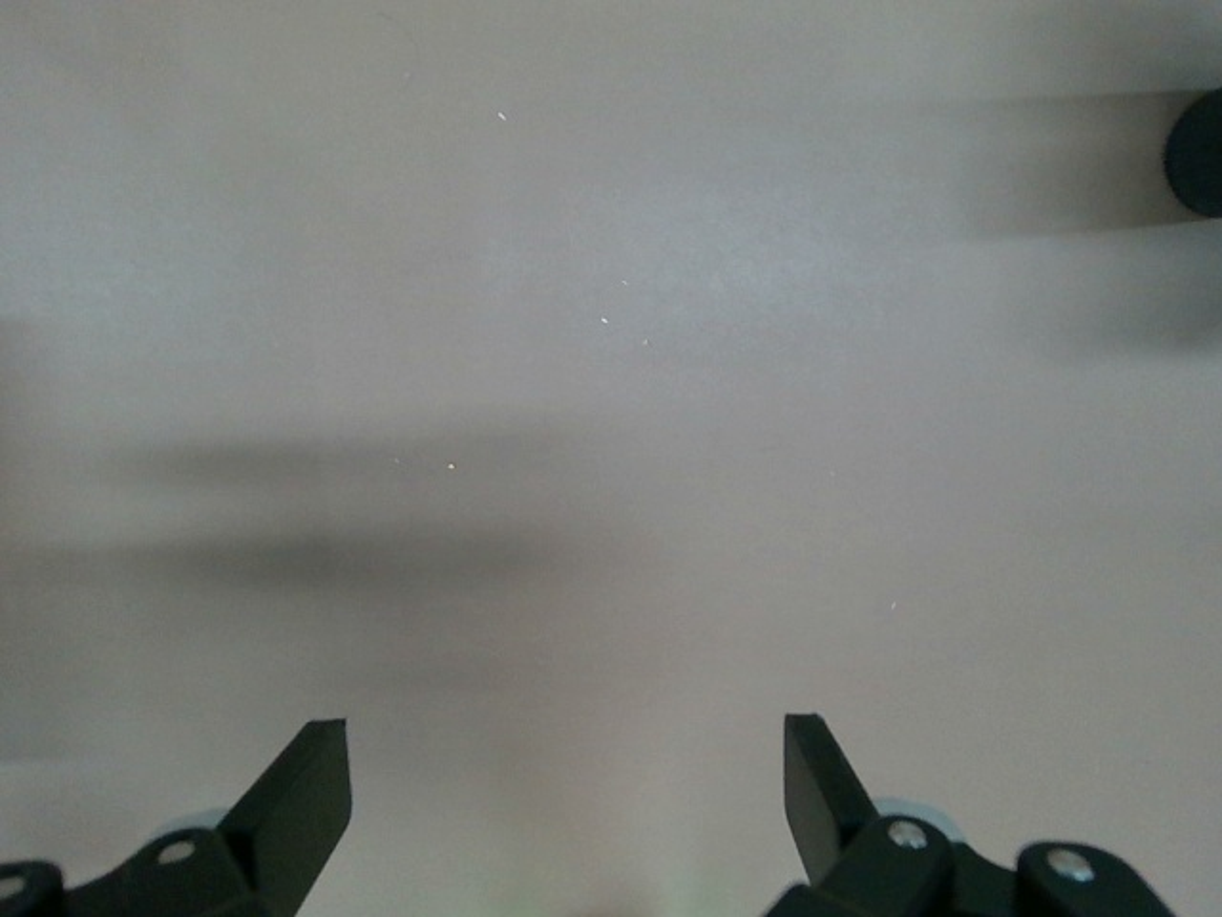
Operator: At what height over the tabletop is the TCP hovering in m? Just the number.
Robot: 0.446
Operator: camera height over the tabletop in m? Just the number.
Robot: 0.597
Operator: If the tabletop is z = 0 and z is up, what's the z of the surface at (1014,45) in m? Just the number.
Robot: 0.000
